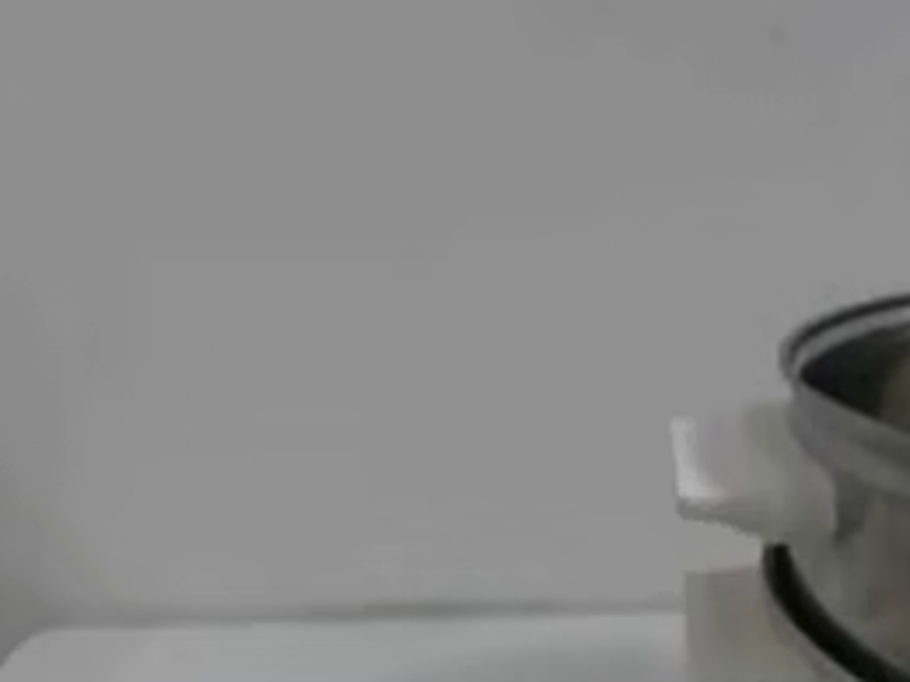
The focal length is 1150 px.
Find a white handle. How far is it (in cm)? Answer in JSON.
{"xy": [750, 477], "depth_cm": 34.1}
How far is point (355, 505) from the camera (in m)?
0.696
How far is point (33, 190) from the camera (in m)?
0.659
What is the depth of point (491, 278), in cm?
64.4
